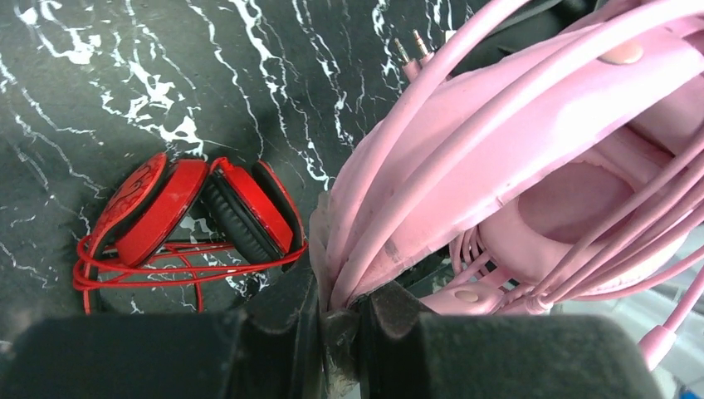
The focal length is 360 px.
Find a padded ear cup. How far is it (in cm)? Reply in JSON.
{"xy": [242, 230], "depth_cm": 25.0}
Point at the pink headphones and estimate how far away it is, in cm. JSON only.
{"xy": [529, 161], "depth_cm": 8.4}
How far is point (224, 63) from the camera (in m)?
0.302
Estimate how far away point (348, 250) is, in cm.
10.0
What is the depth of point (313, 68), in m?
0.357
